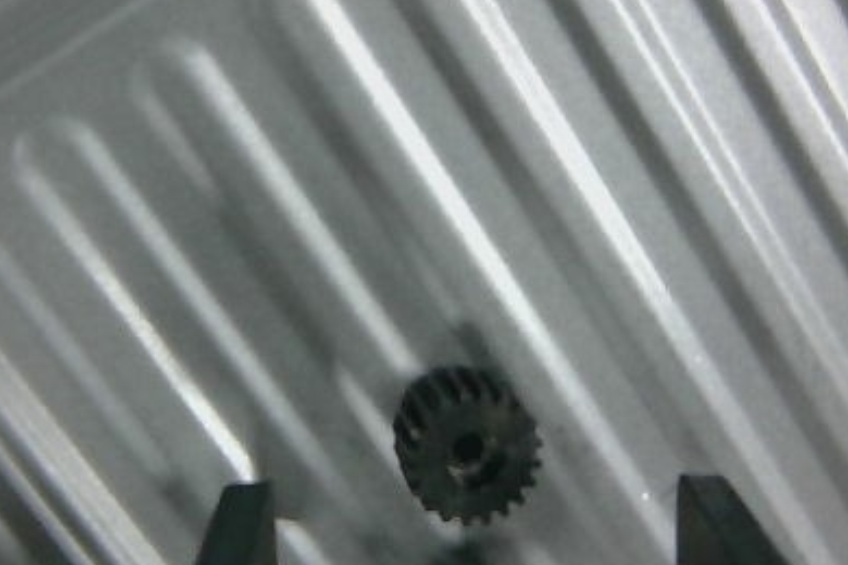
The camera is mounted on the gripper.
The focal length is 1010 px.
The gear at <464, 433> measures 2.1 centimetres across.
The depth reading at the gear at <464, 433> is 15.2 centimetres.
